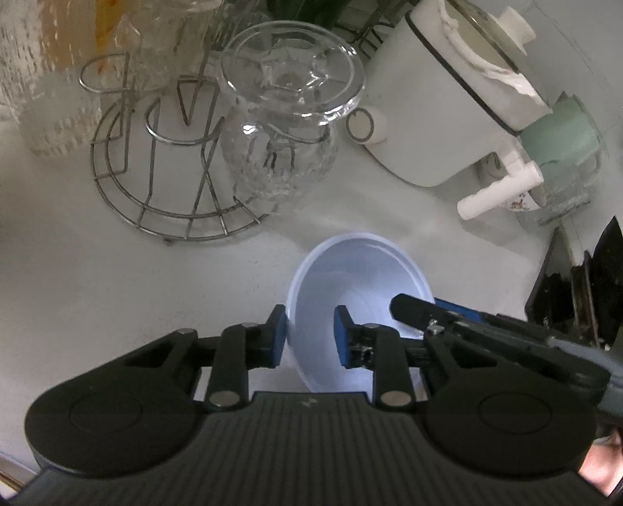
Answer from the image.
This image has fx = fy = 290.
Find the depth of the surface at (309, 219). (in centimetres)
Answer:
About 23.7 cm.
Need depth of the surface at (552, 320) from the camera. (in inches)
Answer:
Somewhere near 15.3 in.
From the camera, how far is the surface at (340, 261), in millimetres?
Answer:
It's about 189 mm away.
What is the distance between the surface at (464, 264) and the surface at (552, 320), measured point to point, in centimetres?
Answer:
That's roughly 30.4 cm.
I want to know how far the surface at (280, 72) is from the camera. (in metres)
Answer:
Roughly 0.103 m.
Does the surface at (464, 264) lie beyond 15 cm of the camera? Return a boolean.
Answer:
True
